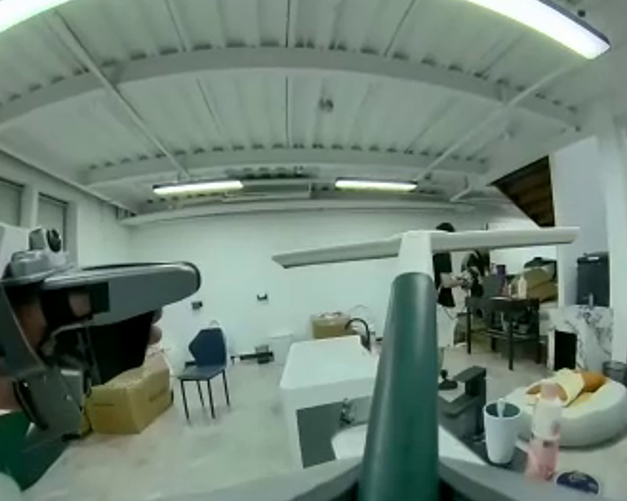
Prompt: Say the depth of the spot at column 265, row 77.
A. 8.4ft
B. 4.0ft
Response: A. 8.4ft

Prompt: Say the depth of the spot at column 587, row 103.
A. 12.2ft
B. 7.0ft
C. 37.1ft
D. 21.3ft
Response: B. 7.0ft

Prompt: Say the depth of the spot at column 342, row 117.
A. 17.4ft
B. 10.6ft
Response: B. 10.6ft

